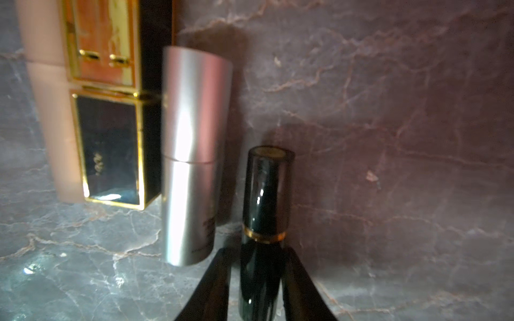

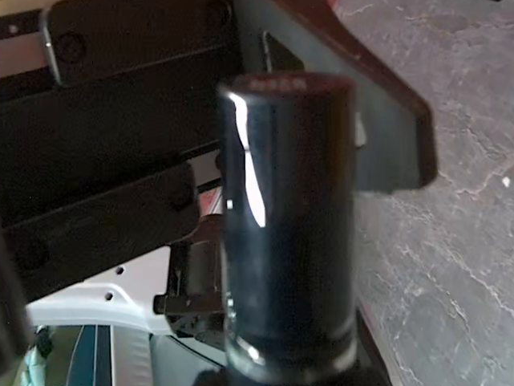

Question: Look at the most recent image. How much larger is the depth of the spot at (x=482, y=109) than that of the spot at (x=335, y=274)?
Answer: Roughly 0.305 m.

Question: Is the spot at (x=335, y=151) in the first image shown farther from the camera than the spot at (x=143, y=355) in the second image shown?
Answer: No.

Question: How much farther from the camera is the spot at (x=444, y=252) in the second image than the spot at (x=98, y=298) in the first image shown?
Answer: 0.286 m.

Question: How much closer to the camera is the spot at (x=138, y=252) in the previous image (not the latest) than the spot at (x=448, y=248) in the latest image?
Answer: 0.291 m.

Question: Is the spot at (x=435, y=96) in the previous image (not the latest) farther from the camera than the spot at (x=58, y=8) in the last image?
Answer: No.

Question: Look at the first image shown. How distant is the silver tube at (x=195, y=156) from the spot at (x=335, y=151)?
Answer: Roughly 0.059 m.

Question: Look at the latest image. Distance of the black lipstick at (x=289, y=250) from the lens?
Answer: Roughly 0.080 m.

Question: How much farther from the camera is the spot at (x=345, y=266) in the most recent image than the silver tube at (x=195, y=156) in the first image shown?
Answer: 0.020 m.

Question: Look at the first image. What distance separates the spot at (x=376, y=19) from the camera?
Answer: Roughly 0.066 m.

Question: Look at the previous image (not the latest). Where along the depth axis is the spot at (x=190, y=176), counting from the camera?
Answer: Roughly 0.065 m.

